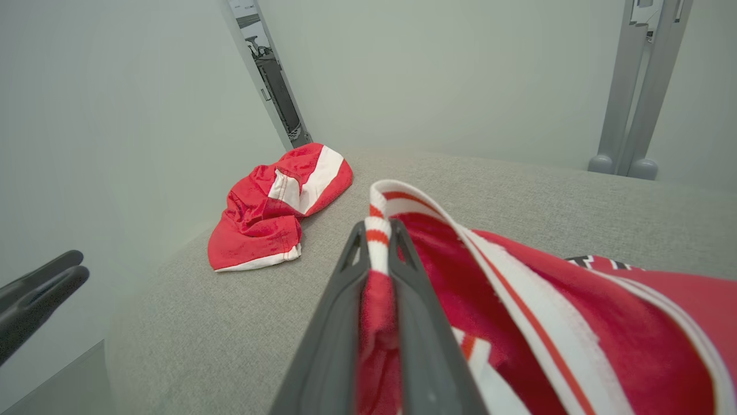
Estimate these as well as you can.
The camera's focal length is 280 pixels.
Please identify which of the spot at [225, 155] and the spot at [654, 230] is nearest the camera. The spot at [654, 230]
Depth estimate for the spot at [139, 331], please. About 320 mm
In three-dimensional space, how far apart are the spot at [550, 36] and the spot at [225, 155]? About 800 mm
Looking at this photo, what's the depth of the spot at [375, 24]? About 696 mm
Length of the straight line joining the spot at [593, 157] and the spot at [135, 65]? About 988 mm
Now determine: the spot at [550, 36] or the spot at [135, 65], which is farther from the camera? The spot at [135, 65]
